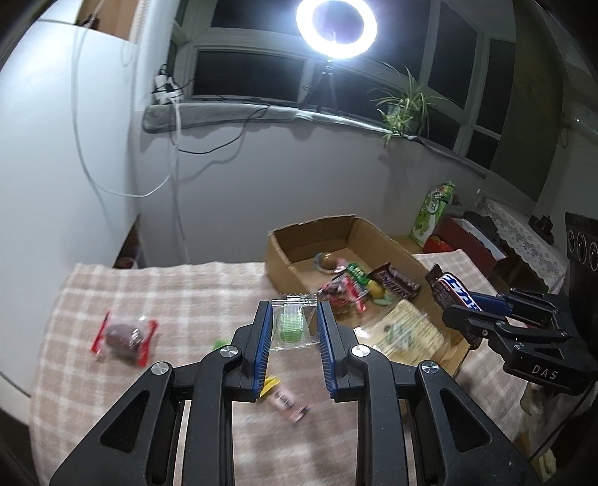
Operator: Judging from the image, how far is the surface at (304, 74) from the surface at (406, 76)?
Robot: 792 mm
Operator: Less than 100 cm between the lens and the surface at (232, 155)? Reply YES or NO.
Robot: YES
